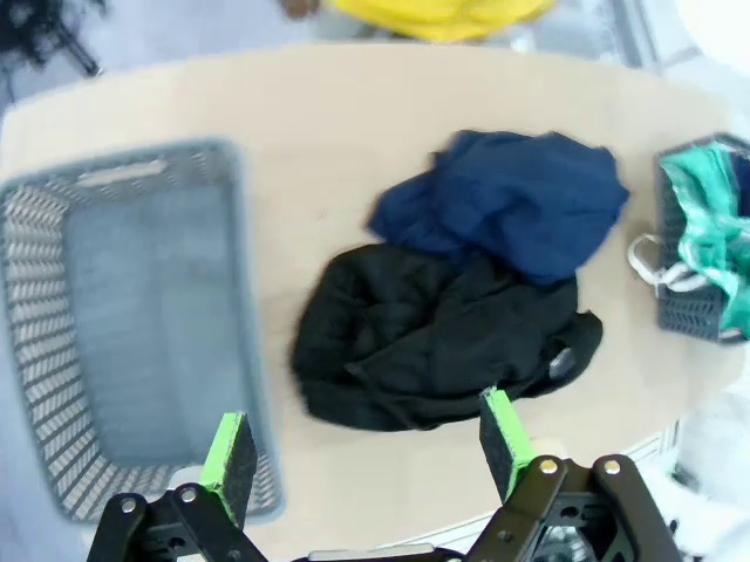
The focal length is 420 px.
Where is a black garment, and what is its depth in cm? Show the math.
Location: (404, 336)
Edges: (436, 425), (456, 272)
Size in pixels = sqrt((456 - 436)**2 + (425 - 272)**2) = 154 px
True size ~ 15.4 cm
Distance from the camera = focal length * true size / size in pixels = 420 * 15.4 / 154 = 42.0 cm
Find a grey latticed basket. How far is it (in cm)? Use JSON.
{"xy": [131, 316], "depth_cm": 38.3}
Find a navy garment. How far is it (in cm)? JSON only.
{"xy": [532, 201], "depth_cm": 36.5}
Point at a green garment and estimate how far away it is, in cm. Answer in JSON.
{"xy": [715, 242], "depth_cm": 41.4}
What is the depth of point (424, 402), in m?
0.388
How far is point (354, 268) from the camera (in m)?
0.410
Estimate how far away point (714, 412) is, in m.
1.424
